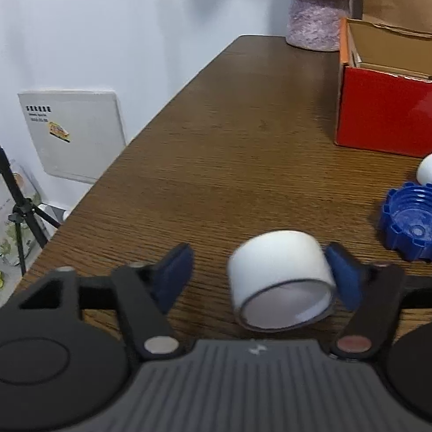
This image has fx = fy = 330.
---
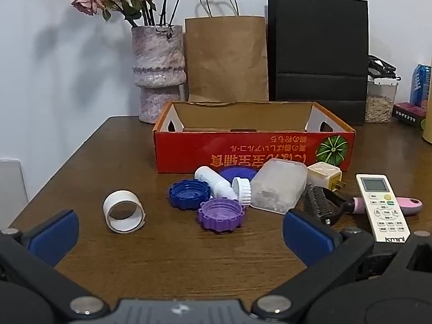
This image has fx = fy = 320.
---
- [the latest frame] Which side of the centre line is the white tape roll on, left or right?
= left
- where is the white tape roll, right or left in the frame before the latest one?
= right
